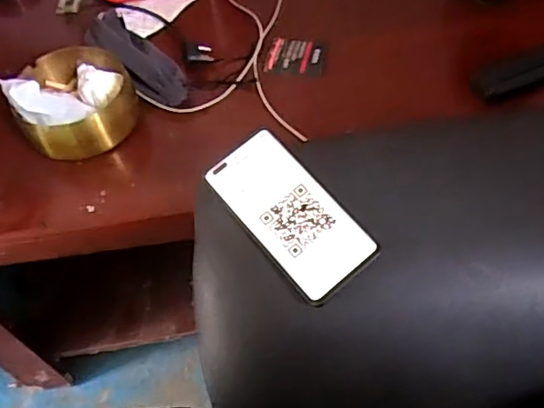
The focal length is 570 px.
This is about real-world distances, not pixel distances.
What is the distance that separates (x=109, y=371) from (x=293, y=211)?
66.6cm

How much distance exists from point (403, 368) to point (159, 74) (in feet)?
1.463

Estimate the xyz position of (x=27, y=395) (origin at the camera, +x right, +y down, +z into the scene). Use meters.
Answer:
(-0.417, 0.328, 1.005)

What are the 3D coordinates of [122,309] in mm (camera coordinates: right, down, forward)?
(-247, 173, 960)

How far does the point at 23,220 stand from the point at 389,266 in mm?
407

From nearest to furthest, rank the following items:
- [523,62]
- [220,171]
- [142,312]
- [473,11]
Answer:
1. [220,171]
2. [523,62]
3. [473,11]
4. [142,312]

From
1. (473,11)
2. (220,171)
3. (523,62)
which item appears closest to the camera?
(220,171)

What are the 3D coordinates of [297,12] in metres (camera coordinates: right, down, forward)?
(0.036, -0.264, 0.792)

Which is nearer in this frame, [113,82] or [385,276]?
[385,276]

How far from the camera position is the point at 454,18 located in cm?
81.3

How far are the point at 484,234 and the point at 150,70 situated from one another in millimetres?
439

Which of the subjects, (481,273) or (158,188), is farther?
(158,188)

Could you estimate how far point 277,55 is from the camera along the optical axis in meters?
0.751

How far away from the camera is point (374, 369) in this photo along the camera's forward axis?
19.15 inches

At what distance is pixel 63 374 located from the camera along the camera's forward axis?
977 millimetres

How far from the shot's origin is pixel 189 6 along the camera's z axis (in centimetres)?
83.4

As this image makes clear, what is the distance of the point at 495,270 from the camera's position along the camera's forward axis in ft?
1.591

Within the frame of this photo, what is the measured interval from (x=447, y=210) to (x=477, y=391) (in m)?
0.153

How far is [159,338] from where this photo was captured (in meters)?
0.918

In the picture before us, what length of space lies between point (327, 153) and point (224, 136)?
0.592ft

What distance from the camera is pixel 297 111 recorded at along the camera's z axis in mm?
694

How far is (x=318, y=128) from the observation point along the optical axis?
0.681 metres
